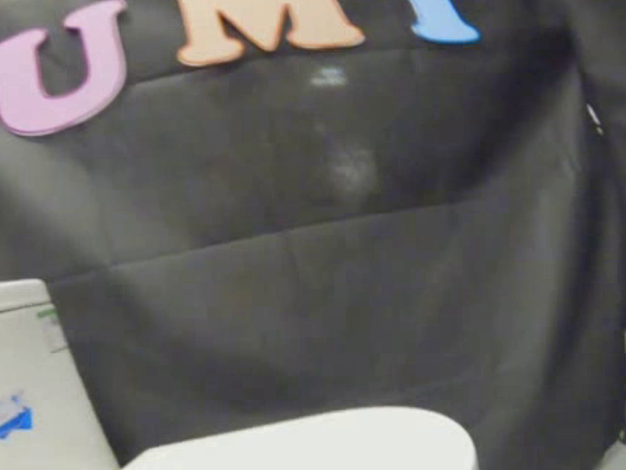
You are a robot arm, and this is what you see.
Distance of the point at <318, 27> from the lens?
Around 848 mm.
Camera-to-point at <508, 377> range?
Around 806 mm.
When you look at this photo, can you tell me which of the two, the point at <174, 197> or the point at <523, 45>, is positioned farther away from the camera that took it?
The point at <523, 45>.
At what distance from the camera does the point at <362, 101> appear?
Around 864 mm.
Which one's further back, the point at <62, 32> or the point at <69, 405>?
The point at <62, 32>.
How far off is the point at <318, 27> from the point at <174, 197>?
Around 465 mm.
how far is it the point at <508, 377> to the point at <362, 101>
Around 642 mm.
